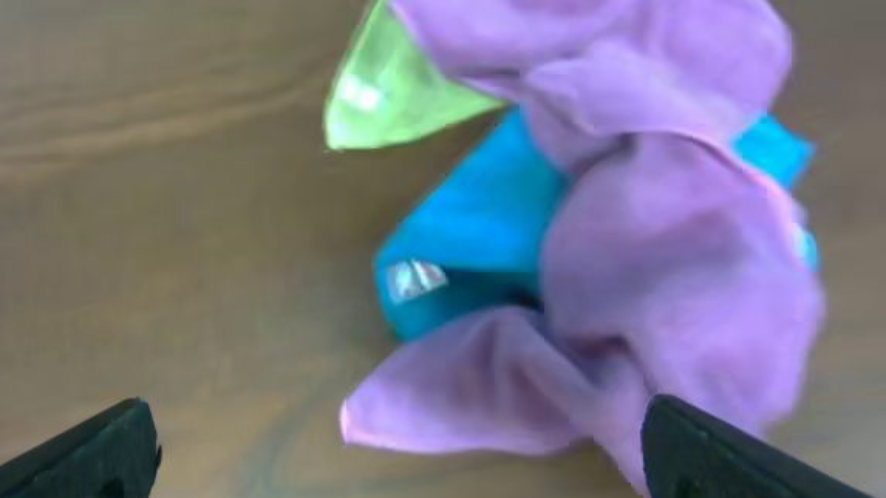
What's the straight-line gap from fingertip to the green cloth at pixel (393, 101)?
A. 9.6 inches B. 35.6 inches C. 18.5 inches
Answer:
A
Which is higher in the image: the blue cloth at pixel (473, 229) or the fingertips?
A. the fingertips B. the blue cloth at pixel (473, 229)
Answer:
B
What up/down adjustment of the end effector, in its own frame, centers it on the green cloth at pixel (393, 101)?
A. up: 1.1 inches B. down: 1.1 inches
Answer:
A
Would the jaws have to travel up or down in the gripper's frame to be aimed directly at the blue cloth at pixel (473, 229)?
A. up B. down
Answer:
B
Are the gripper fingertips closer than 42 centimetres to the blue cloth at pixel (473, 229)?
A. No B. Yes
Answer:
B
